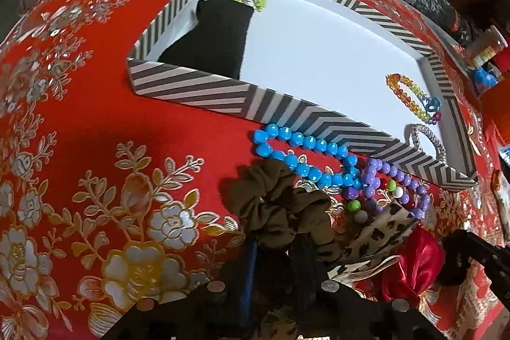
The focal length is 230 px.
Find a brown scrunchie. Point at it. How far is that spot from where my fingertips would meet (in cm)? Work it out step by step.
Where the fingertips would meet: pixel (274, 243), depth ≈ 13.1 cm
Brown scrunchie: pixel (273, 211), depth ≈ 12.5 cm
Ahead = object depth - fingertip depth = 12.5 - 13.1 = -0.6 cm
Right of the fingertips ≈ -0.1 cm
Down from the fingertips ≈ -1.9 cm
Distance = √(ahead² + right² + down²) = √((-0.6)² + (-0.1)² + (-1.9)²) = 2.0 cm
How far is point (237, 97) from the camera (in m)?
0.131
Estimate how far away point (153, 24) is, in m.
0.115
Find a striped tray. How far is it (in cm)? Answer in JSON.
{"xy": [156, 80], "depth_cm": 11.9}
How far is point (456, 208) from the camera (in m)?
0.209
